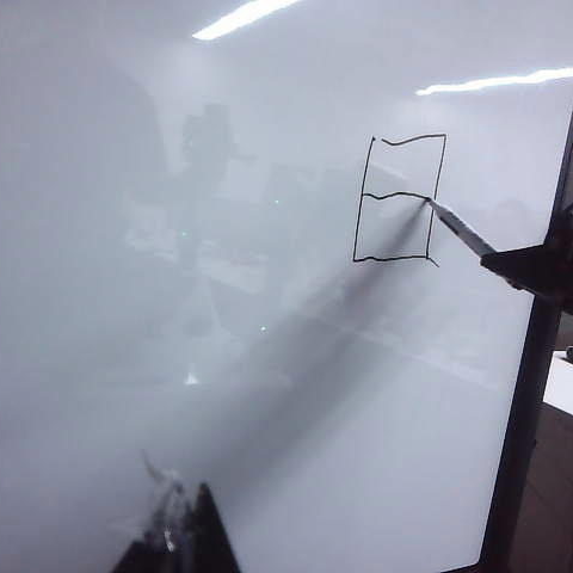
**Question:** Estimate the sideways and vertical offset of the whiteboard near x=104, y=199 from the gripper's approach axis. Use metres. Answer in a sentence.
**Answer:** To line the gripper up with the whiteboard near x=104, y=199 in its own frame, it should move 0.10 m to the left and 0.07 m down.

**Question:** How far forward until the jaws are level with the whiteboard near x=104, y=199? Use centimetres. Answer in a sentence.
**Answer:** Along the gripper's pointing direction, the whiteboard near x=104, y=199 lies ahead of the fingertips by 35 cm.

